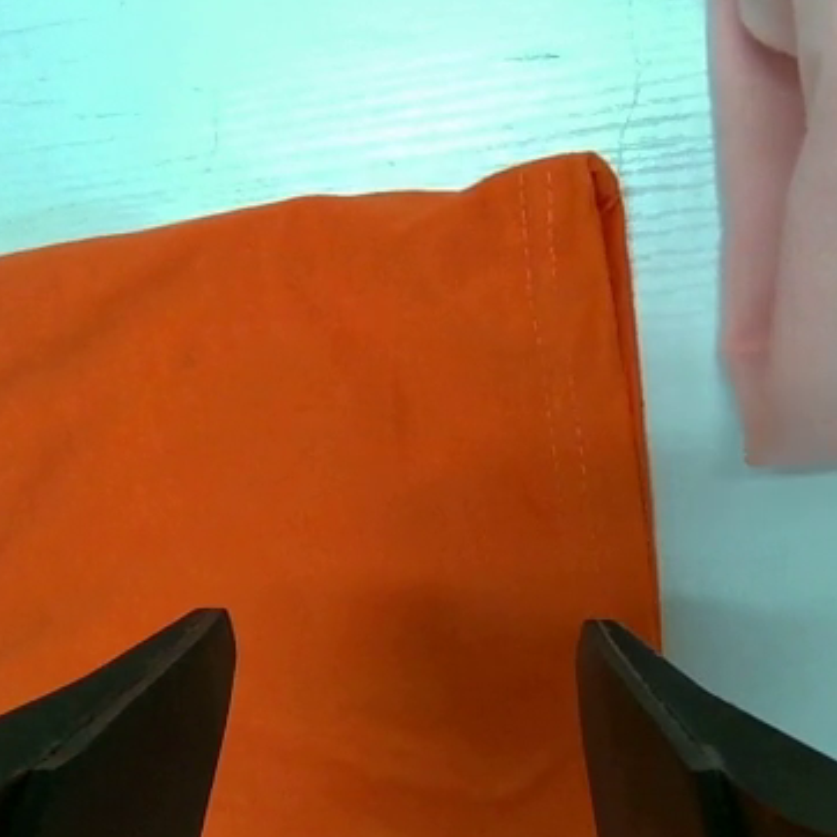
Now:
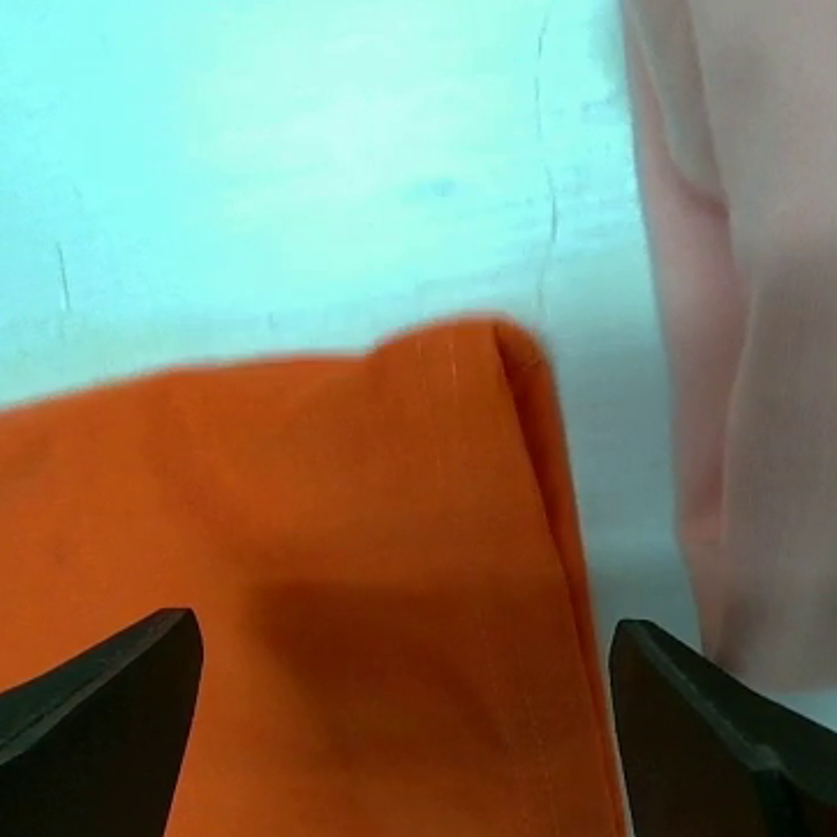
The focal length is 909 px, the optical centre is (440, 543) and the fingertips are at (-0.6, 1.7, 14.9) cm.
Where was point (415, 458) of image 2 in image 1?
[510, 279]
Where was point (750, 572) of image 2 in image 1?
[790, 381]
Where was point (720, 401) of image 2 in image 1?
[770, 232]
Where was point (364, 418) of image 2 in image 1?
[468, 247]
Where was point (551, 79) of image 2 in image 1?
out of view
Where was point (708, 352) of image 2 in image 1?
[763, 186]
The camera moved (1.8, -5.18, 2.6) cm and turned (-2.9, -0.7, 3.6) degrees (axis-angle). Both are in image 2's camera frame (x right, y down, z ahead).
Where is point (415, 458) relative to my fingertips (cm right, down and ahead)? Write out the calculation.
Same point in image 1: (510, 279)
Lens distortion: small
With the camera's turn undone = (510, 279) rotated by (2.9, 0.7, -3.6) degrees = (504, 224)
Parallax in y = 224 − 458 = -234 px
Pixels from centre = 224 − 543 = -319 px
Depth = (focal length × move down − pixels from centre × move ahead) / parallax = (909 × (-5.18) − (-319) × 2.6) / (-234) = (-4708.62 − (-829.4)) / (-234) = -3879.22 / (-234) = 16.6 cm
Right of the camera = (x − centre x) × depth / focal length = (415 − 440) × 16.6 / 909 = -0.5 cm
Down from the camera = (y − centre y) × depth / focal length = (458 − 543) × 16.6 / 909 = -1.6 cm
Offset = (right, down, depth) − fingertips = (-0.5, -1.6, 16.6) − (-0.6, 1.7, 14.9) = (0.1, -3.3, 1.7) cm
If I closed now, would that point be between the fingertips? no
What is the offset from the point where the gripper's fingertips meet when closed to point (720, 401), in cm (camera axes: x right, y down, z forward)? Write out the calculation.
Same point in image 1: (770, 232)
Lens distortion: small
With the camera's turn undone = (770, 232) rotated by (2.9, 0.7, -3.6) degrees = (767, 157)
Parallax in y = 157 − 401 = -244 px
Pixels from centre = 157 − 543 = -386 px
Depth = (focal length × move down − pixels from centre × move ahead) / parallax = (909 × (-5.18) − (-386) × 2.6) / (-244) = (-4708.62 − (-1003.6)) / (-244) = -3705.02 / (-244) = 15.2 cm
Right of the camera = (x − centre x) × depth / focal length = (720 − 440) × 15.2 / 909 = 4.7 cm
Down from the camera = (y − centre y) × depth / focal length = (401 − 543) × 15.2 / 909 = -2.4 cm
Offset = (right, down, depth) − fingertips = (4.7, -2.4, 15.2) − (-0.6, 1.7, 14.9) = (5.3, -4.1, 0.3) cm
If I closed now, would that point be between the fingertips? no
